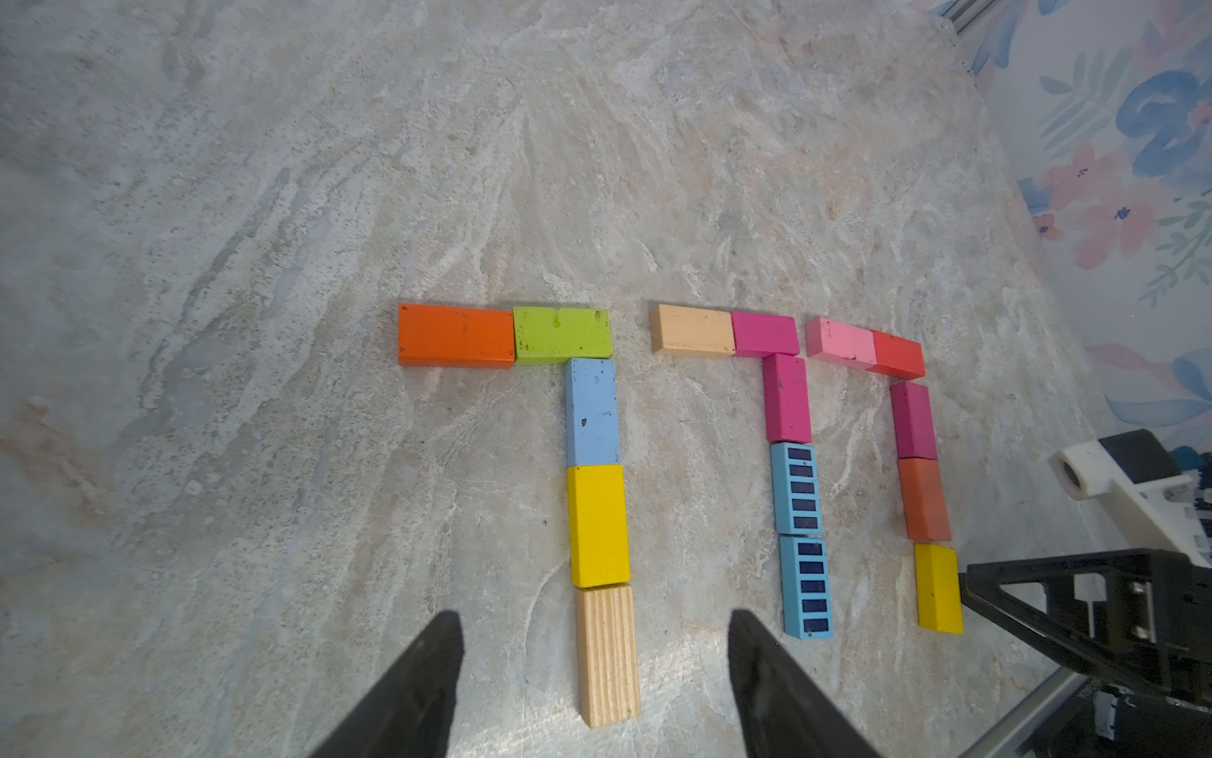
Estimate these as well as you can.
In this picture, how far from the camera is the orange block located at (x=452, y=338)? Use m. 0.232 m
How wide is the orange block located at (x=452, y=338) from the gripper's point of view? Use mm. 31 mm
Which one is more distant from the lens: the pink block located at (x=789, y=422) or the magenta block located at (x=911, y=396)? the magenta block
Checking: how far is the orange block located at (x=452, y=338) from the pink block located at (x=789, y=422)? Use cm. 23.3 cm
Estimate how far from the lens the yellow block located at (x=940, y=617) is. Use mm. 316 mm
